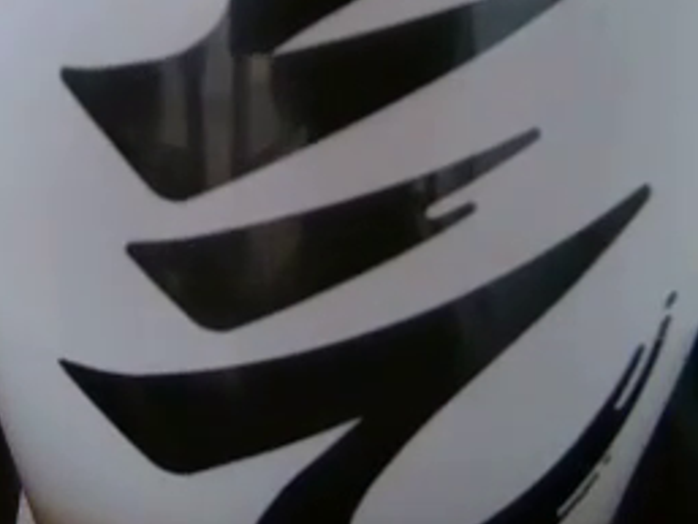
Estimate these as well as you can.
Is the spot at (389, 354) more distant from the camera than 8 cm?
No
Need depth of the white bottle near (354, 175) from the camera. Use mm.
58 mm from the camera.
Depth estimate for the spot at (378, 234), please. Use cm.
Depth: 6.0 cm.
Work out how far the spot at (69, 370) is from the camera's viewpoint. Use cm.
Close to 6.8 cm.
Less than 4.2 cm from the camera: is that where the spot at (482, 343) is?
No
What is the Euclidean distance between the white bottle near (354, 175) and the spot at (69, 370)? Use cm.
The distance is about 2.8 cm.
